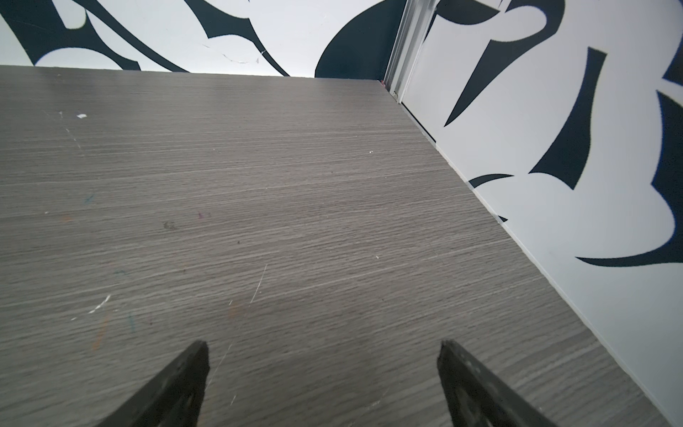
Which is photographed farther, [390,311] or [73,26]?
[73,26]

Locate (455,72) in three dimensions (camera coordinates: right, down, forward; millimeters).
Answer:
(192, -200, 354)

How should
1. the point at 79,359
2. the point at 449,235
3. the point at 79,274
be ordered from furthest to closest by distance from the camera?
1. the point at 449,235
2. the point at 79,274
3. the point at 79,359

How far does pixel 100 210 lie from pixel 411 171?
0.294 m

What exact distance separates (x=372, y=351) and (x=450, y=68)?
39.2cm

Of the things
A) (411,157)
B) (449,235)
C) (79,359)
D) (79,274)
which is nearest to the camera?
(79,359)

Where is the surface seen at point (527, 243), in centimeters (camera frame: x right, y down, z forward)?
(24.3, 3.1, 28.7)

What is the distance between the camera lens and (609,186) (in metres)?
0.214

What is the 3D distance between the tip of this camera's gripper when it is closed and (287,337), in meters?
0.062

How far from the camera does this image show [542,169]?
0.262 m

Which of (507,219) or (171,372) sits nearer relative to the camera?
(171,372)

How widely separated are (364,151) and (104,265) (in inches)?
10.14

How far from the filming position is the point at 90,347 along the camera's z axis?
5.15 inches

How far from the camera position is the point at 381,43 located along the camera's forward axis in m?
0.424

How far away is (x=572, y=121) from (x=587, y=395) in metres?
0.222

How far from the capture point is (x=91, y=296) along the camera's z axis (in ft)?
0.482

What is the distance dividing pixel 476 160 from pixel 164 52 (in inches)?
18.58

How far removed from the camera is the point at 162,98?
297 mm

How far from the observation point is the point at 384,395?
0.137 meters

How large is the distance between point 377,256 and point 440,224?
0.266 ft

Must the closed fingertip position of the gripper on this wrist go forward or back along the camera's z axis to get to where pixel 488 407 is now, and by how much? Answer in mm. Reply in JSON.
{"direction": "back", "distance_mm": 26}

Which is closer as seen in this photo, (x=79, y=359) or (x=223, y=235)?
(x=79, y=359)

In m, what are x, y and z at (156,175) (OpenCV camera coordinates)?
(-0.153, -0.034, 0.216)

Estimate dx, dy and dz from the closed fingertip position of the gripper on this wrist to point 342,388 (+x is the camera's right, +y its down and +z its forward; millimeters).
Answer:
(10, 42, 42)

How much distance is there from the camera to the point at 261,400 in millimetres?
128

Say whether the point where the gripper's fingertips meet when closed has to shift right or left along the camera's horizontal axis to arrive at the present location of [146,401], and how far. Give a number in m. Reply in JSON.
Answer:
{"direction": "left", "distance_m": 0.048}

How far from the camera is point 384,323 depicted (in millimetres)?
163
